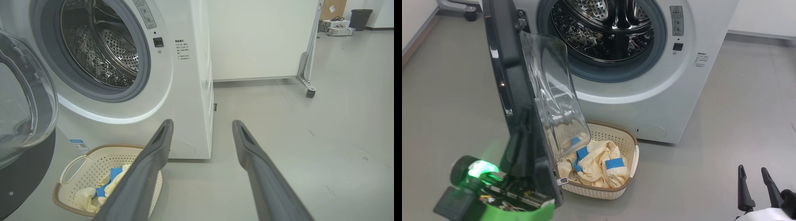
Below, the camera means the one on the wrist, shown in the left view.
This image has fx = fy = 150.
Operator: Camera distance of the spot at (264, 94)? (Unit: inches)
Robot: 37.5 in.
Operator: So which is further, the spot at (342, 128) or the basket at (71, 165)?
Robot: The more distant is the spot at (342, 128).
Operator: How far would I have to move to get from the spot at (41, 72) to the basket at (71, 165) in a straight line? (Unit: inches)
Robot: They're about 11.1 in apart.
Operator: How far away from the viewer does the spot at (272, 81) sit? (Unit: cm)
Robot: It's about 108.1 cm away.
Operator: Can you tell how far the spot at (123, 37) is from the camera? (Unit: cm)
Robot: Roughly 66.0 cm.
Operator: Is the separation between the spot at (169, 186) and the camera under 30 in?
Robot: Yep.
